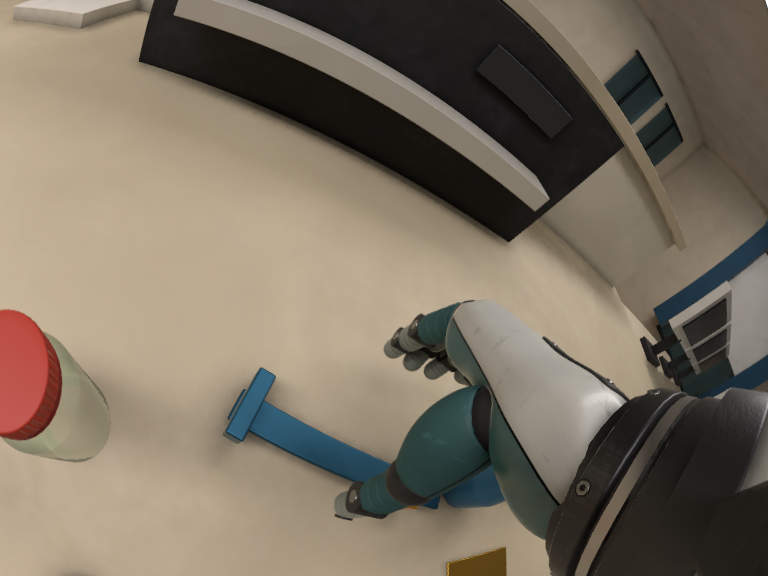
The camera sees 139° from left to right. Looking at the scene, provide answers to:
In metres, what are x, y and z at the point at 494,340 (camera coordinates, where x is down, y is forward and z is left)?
(0.018, 0.103, -0.038)

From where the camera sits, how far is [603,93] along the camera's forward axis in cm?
62.1

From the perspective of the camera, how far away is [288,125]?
47.9 centimetres

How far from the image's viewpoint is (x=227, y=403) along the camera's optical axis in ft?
0.74

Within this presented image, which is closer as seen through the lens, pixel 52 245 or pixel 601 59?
pixel 52 245

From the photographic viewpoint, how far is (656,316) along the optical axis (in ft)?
9.33

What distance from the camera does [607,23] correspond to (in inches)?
74.48

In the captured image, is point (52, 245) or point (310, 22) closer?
point (52, 245)

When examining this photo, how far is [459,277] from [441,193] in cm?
20.9

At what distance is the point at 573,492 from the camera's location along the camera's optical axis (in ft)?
0.16

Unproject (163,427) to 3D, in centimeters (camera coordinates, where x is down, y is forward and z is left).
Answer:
(10.5, 18.3, 16.7)

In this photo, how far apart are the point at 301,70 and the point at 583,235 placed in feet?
3.87

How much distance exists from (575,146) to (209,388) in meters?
0.70

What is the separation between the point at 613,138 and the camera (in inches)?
18.77

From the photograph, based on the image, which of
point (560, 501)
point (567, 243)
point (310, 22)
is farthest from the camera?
point (567, 243)

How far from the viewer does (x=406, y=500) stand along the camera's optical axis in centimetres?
10.2

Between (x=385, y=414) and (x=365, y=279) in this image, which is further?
(x=365, y=279)

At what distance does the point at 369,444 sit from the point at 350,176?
397 millimetres

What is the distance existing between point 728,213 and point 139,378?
17.049 ft

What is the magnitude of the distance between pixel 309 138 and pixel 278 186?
159 millimetres

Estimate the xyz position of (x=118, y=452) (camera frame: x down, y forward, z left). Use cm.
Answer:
(12.0, 15.1, 19.3)

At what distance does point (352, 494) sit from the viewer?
4.99 inches

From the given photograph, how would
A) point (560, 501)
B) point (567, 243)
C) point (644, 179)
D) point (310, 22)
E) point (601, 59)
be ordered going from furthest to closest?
point (601, 59) > point (567, 243) > point (644, 179) > point (310, 22) > point (560, 501)
